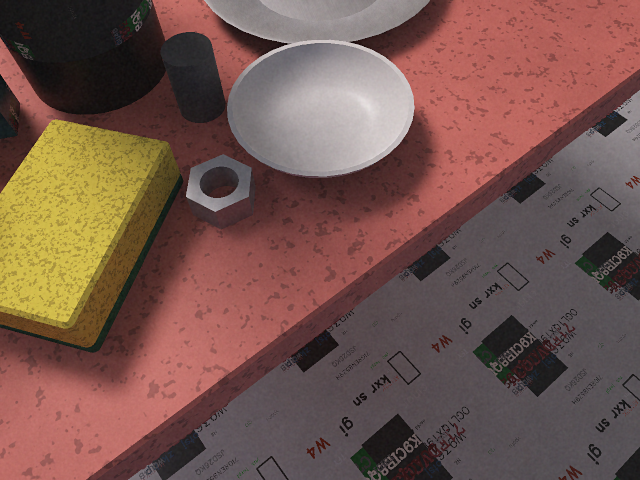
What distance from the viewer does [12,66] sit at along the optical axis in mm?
356

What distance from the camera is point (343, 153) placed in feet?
1.005

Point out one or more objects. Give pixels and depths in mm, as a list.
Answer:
- nut (216,179): 295 mm
- cylinder (194,76): 296 mm

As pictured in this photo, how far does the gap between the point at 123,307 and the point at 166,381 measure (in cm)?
4.5

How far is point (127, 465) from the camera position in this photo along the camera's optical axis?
0.784ft

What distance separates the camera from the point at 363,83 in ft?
1.070

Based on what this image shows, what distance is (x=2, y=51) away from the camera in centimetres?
36.4

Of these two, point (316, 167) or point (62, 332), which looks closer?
point (62, 332)

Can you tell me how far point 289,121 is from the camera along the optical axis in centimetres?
32.0

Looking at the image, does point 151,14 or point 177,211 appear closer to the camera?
point 177,211

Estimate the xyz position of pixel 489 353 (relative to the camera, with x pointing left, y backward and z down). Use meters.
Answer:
(-0.291, -0.939, 0.195)

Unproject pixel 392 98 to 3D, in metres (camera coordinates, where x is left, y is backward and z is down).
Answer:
(-0.041, -0.313, -0.081)

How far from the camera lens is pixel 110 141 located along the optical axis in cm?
27.7

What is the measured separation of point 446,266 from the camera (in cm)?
102.8

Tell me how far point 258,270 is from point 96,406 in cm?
9.5

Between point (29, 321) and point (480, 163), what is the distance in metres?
0.238

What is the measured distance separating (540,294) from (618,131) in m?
0.459

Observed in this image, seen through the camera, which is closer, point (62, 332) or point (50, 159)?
point (62, 332)
